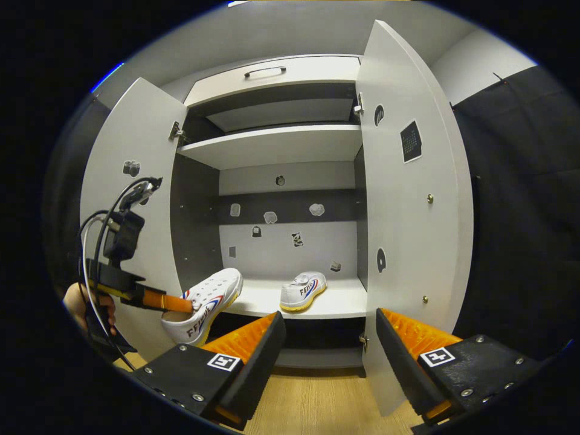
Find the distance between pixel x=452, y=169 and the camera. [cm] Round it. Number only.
9

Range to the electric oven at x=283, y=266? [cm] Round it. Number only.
not found

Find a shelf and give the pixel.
x=340, y=302

